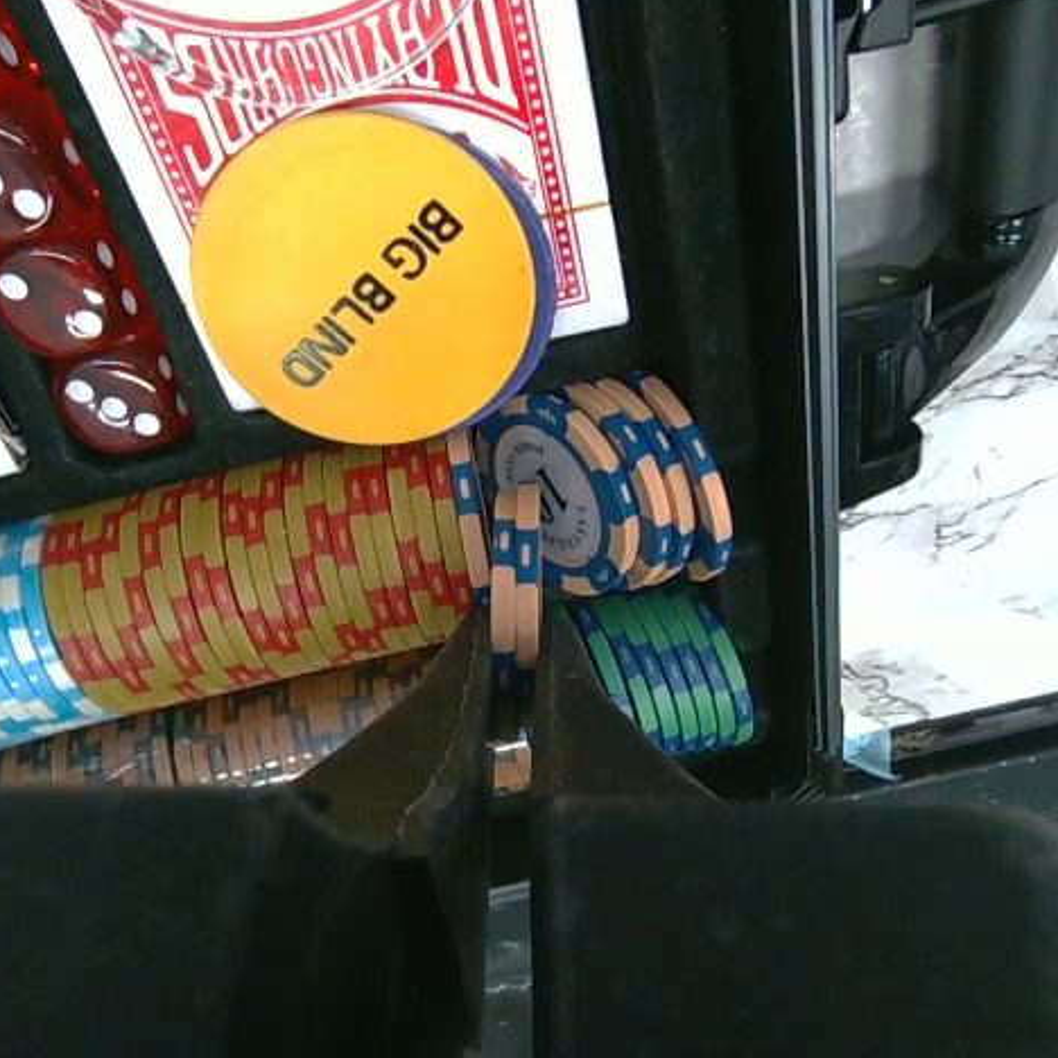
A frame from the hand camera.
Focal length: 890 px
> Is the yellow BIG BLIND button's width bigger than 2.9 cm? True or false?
true
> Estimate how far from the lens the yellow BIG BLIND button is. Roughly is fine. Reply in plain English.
12 cm from the camera.
